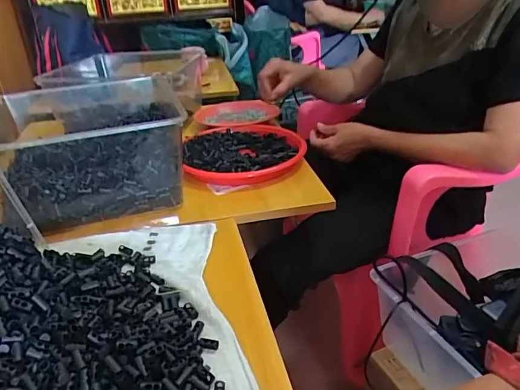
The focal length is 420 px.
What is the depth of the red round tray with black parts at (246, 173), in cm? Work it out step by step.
Edge pixels: (183, 160), (306, 150)
True size ≈ 23.9 cm
Size in the image = √((306 − 183)² + (160 − 150)²) = 123 px
Depth = focal length × true size / size in the image = 420 × 23.9 / 123 = 81.6 cm
